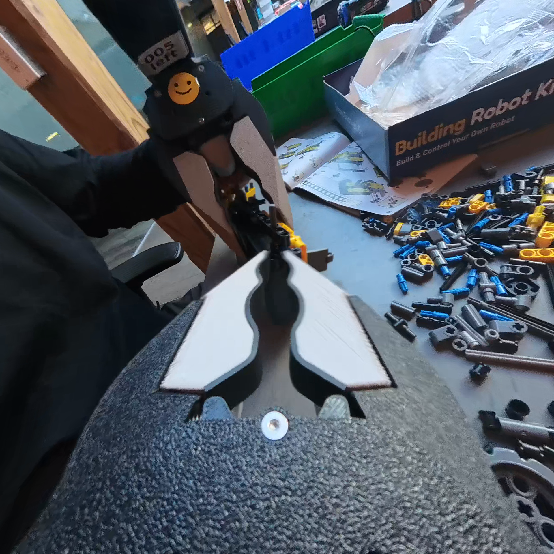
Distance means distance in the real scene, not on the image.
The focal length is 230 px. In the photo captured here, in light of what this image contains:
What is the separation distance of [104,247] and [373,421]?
328.1 centimetres

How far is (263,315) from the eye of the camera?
22.8cm

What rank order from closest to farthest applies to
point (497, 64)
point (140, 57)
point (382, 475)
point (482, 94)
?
point (382, 475), point (140, 57), point (482, 94), point (497, 64)

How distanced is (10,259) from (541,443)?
390 millimetres

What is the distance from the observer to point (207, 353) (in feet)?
0.238

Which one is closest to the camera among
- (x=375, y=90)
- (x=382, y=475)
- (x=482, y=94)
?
(x=382, y=475)

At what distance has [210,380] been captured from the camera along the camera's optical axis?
0.213ft

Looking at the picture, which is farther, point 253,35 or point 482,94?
point 253,35

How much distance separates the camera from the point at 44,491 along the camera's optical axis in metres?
0.174

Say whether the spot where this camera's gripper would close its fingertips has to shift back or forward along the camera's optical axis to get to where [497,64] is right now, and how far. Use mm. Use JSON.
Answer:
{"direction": "forward", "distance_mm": 77}

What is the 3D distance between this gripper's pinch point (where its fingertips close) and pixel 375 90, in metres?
0.364

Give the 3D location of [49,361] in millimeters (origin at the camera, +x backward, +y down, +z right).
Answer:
(-206, 75, -201)

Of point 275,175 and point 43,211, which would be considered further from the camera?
point 43,211

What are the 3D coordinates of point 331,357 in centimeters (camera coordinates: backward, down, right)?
(-7.2, 2.5, 1.7)

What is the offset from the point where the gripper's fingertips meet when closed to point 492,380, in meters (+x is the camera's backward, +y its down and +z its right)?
(0.023, 0.072, 0.121)

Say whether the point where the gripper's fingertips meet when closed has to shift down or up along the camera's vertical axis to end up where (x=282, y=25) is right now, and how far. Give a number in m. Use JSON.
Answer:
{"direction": "up", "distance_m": 0.690}

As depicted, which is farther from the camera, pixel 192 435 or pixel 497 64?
pixel 497 64

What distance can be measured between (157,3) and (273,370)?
0.242 meters

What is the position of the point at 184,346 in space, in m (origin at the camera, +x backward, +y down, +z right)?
(-0.075, 0.022, -0.030)

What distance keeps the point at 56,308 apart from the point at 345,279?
280mm

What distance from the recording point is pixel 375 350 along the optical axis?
0.074 m

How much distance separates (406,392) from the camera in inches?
2.46

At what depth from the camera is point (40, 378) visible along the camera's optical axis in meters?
0.197

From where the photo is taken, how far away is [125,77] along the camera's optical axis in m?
3.430

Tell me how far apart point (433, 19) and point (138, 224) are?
10.385 feet

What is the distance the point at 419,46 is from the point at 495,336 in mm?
370

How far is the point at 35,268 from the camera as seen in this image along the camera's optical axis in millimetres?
226
